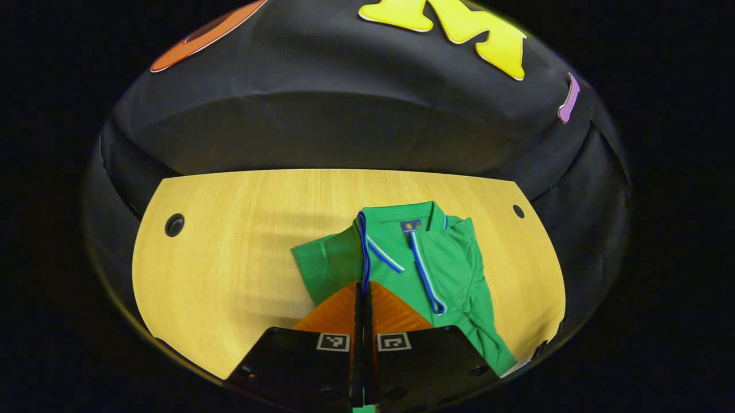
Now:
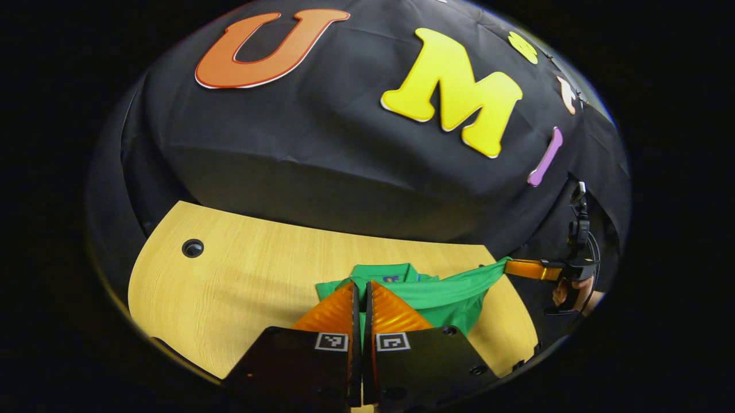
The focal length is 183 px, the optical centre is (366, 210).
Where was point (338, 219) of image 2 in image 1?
[335, 154]
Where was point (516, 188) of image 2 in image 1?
[547, 119]
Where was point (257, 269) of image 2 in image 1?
[241, 232]
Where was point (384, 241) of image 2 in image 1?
[399, 175]
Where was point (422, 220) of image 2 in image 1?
[444, 147]
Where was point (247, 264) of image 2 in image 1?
[229, 227]
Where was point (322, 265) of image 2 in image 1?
[319, 213]
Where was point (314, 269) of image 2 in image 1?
[309, 219]
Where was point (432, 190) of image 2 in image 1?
[452, 107]
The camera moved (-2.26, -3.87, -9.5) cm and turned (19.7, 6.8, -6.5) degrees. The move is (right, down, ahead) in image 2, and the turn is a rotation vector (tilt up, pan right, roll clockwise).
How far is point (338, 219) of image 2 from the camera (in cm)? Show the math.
In image 1: (335, 154)
Lens distortion: too large to triangulate
Estimated depth ≈ 43.2 cm
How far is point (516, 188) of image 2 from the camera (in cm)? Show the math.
In image 1: (547, 119)
Lens distortion: too large to triangulate
Estimated depth ≈ 47.5 cm
